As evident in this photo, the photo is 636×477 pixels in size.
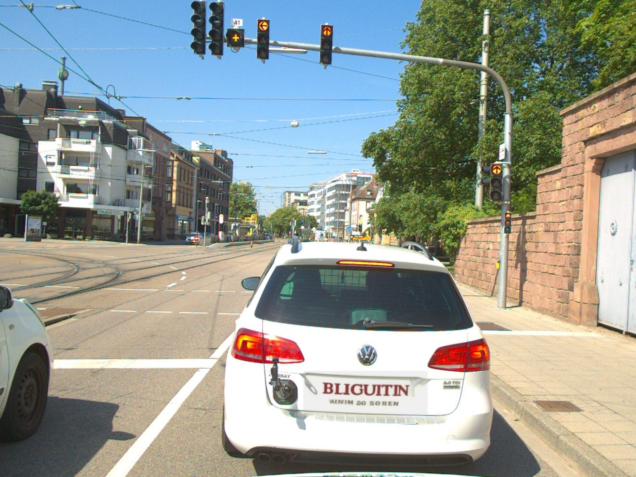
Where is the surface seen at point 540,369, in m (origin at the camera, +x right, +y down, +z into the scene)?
(2.51, 1.41, 7.17)

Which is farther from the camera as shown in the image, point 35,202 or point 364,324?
point 35,202

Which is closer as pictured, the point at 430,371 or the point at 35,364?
the point at 430,371

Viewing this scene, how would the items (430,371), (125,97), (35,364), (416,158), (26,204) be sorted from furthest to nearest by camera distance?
(26,204)
(416,158)
(125,97)
(35,364)
(430,371)

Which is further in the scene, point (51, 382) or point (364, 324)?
point (51, 382)

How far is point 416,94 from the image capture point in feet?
77.9

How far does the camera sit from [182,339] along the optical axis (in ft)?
29.8

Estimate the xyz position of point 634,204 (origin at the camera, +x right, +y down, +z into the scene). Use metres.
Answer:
(5.12, -0.52, 10.22)

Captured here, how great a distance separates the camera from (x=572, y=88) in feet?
76.4

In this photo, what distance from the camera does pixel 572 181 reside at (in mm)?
12142

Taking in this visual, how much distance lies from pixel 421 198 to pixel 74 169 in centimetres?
4438

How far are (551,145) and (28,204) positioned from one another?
57827 millimetres

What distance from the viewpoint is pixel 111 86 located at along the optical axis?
64.9 feet

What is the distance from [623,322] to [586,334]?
2.71ft

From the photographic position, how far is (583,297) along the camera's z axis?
11.4 m

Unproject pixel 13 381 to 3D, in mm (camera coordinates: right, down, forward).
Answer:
(-2045, 917, 4389)

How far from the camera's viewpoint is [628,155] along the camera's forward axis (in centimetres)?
1049

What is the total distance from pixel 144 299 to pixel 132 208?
6104 centimetres

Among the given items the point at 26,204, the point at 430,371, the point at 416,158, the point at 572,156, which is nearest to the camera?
the point at 430,371

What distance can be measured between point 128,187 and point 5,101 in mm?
15450

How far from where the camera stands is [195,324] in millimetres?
10636

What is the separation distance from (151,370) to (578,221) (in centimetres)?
825

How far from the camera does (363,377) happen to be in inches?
139
